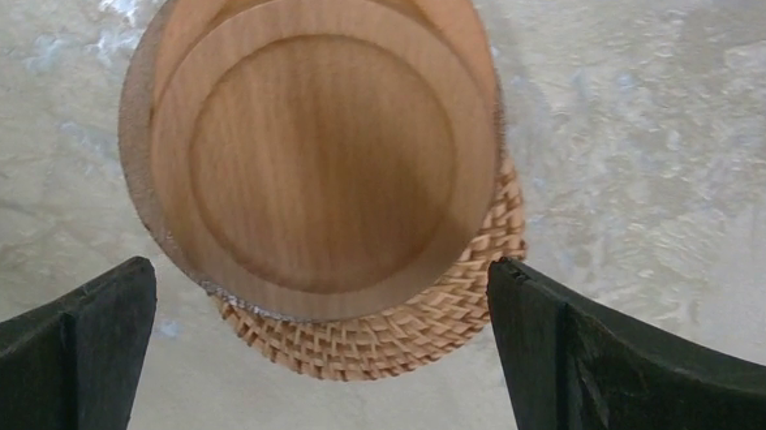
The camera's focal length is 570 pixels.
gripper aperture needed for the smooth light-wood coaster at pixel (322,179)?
The smooth light-wood coaster at pixel (322,179) is approximately 0.089 m in width.
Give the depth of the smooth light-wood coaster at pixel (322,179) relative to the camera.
The smooth light-wood coaster at pixel (322,179) has a depth from the camera of 0.145 m.
